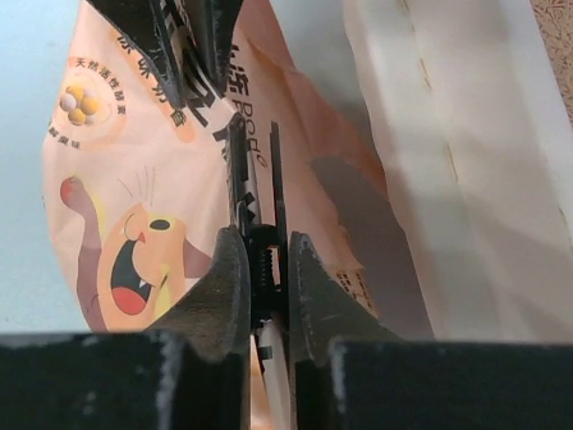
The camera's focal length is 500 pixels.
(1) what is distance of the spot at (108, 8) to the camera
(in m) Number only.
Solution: 0.120
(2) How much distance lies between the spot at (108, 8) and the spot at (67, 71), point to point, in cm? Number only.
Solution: 9.6
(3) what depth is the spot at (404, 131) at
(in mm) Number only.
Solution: 210
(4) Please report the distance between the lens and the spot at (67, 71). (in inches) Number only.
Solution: 8.0
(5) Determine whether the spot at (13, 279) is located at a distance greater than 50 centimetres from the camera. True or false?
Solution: False
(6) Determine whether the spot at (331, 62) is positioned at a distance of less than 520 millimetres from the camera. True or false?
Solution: True
